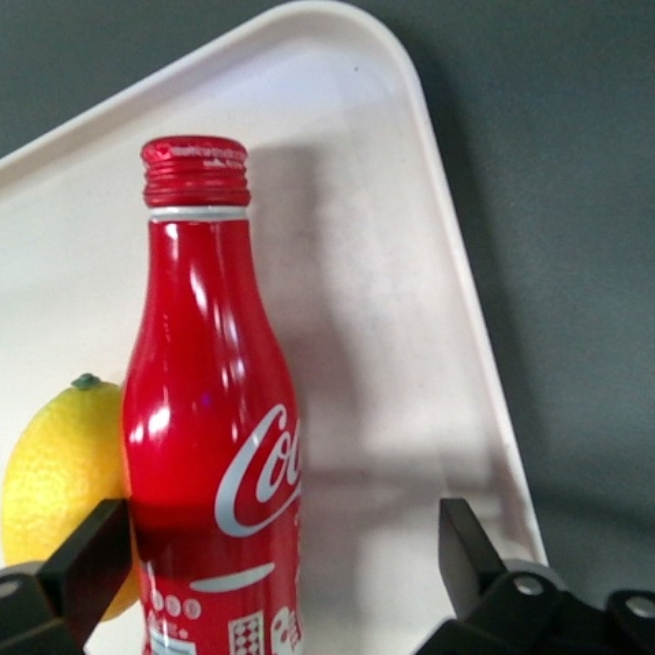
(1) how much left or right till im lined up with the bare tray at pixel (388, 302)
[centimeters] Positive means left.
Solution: -3.3
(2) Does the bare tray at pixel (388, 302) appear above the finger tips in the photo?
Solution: Yes
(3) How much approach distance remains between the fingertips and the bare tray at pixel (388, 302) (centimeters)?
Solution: 1.4
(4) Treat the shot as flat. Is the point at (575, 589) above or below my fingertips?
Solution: Below
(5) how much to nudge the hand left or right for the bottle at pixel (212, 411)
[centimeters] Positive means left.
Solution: 1.4
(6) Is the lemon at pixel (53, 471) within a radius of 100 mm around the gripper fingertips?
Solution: Yes
